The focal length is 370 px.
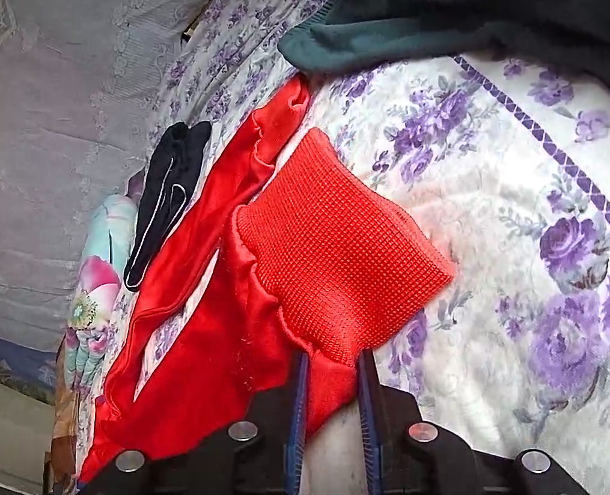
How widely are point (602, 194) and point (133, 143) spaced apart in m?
0.97

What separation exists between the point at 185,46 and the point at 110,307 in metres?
0.59

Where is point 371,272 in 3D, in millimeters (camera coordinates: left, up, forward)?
(-21, -8, 113)

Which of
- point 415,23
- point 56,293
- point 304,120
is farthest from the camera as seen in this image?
point 56,293

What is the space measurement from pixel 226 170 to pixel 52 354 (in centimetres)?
152.0

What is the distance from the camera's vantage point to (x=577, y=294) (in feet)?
0.22

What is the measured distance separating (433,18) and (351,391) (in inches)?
7.08

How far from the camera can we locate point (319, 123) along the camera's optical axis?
231 millimetres

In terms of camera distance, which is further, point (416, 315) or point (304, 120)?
point (304, 120)

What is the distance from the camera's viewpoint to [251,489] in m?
0.06

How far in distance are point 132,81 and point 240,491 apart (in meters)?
0.87

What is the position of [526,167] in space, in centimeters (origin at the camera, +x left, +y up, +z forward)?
(-6.4, 2.4, 9.2)

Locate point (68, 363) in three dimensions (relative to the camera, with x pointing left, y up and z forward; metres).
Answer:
(0.635, -0.292, 0.801)

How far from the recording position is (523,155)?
3.71 inches

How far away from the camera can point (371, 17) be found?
0.20 metres

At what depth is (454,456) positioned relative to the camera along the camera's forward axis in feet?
0.20

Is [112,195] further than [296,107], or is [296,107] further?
[112,195]

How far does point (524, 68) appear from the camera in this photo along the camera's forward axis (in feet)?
0.35

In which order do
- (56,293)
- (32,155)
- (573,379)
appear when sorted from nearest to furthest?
(573,379) → (32,155) → (56,293)

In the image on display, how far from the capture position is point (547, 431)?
0.06 m

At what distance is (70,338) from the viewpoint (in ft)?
2.38

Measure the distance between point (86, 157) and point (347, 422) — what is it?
1.01 meters

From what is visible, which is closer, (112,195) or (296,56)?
(296,56)
